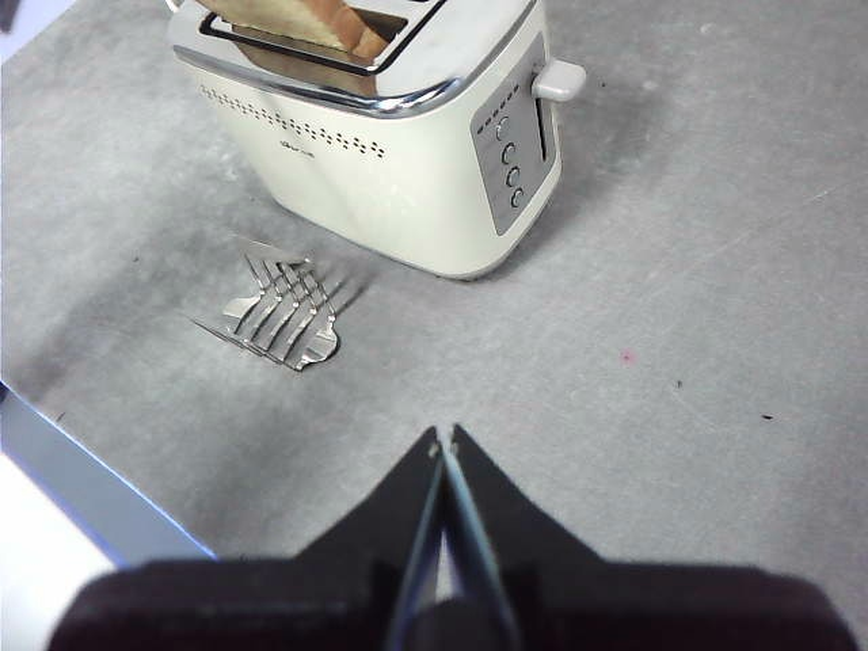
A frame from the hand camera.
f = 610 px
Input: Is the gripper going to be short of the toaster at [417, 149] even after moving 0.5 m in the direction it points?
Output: no
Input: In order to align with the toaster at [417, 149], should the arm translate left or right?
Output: Left!
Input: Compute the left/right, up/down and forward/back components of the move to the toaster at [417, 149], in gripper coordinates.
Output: 0.016 m left; 0.038 m up; 0.255 m forward
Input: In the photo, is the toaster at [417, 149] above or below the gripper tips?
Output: Above
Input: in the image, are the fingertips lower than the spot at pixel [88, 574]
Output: No
